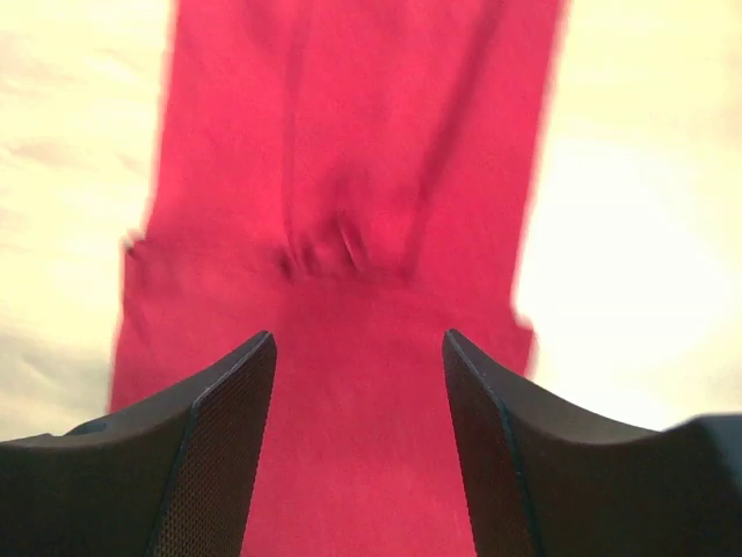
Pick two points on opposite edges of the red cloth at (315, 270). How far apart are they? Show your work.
True size ≈ 24.1 cm
Endpoints: (125, 254), (511, 287)
Size in pixels = sqrt((511 - 125)^2 + (287 - 254)^2) = 387 px
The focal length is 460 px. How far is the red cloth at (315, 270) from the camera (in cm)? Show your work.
Distance = focal length * true size / size in pixels = 460 * 24.1 / 387 = 28.6 cm
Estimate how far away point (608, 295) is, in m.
0.25
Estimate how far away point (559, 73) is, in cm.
25.1
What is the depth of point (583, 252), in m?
0.25
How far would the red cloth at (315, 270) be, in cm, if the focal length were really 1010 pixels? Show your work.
Distance = focal length * true size / size in pixels = 1010 * 24.1 / 387 = 62.9 cm
